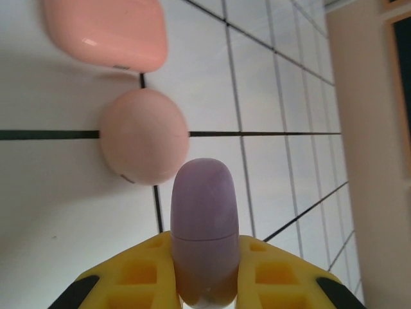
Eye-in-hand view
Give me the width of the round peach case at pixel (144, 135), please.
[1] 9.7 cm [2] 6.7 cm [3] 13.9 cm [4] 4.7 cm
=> 4
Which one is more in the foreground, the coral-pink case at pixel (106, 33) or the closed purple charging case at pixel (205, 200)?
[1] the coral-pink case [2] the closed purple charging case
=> 2
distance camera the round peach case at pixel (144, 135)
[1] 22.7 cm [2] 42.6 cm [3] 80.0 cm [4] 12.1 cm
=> 4
